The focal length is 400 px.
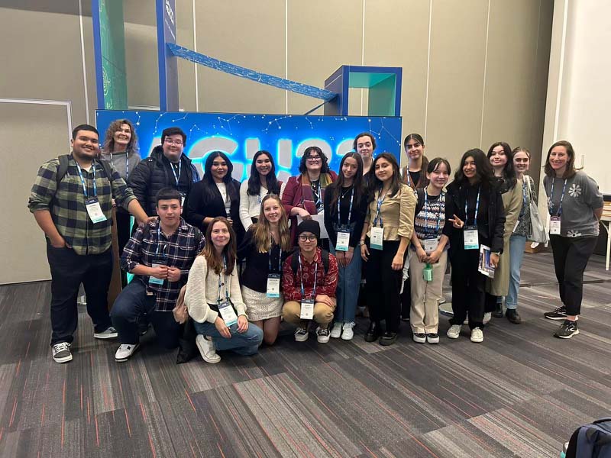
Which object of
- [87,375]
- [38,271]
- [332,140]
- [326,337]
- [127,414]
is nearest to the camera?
[127,414]

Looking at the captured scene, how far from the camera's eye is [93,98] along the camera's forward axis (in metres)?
4.42

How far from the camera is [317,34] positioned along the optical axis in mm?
5266

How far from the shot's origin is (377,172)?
270cm

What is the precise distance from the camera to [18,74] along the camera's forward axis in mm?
4121

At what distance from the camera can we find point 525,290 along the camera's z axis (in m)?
4.31

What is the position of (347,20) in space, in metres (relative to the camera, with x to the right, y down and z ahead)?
(0.57, -2.79, 5.36)

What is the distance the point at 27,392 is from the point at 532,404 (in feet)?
9.06

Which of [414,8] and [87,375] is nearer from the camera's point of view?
[87,375]

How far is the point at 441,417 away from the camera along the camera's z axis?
79.1 inches

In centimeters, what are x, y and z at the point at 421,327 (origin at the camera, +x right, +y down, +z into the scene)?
(84, 71, 289)

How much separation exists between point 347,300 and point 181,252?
122 centimetres

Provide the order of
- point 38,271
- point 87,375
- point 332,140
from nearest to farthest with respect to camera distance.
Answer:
1. point 87,375
2. point 332,140
3. point 38,271

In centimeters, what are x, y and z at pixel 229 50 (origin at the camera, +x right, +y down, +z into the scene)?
(-93, -219, 492)

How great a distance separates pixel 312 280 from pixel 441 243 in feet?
3.03

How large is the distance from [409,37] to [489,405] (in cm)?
516

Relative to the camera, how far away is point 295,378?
94.0 inches

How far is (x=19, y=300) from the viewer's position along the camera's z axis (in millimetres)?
3867

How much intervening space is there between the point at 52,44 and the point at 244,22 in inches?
84.0

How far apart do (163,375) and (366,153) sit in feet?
6.90

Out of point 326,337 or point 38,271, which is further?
point 38,271

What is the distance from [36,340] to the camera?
2.93 m
